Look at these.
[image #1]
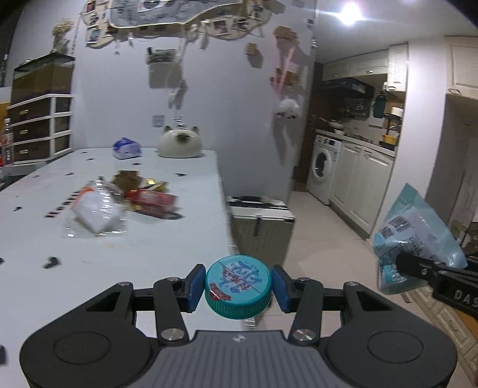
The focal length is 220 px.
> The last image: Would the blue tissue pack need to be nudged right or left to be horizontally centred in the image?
Right
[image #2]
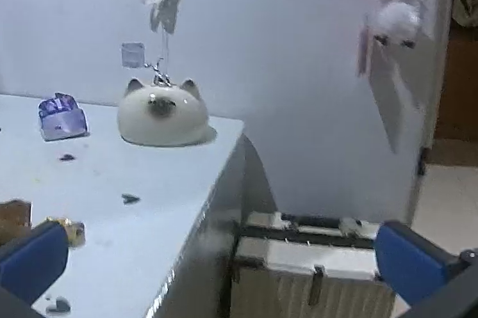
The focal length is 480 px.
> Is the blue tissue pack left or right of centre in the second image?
Left
